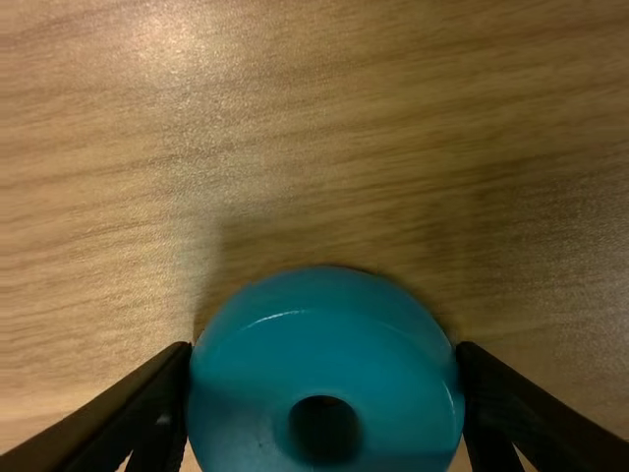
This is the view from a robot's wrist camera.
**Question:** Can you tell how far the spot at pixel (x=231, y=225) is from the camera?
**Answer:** Close to 8.9 cm.

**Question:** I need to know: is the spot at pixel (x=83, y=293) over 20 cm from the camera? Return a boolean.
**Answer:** false

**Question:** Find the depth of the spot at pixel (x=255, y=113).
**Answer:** Looks like 8.2 cm.

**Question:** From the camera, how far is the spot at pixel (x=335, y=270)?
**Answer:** I'd estimate 8.4 cm.

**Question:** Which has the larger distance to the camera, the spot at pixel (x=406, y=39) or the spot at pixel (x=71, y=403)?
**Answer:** Probably the spot at pixel (x=71, y=403).

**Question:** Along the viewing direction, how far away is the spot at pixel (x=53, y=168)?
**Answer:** About 8.7 cm.

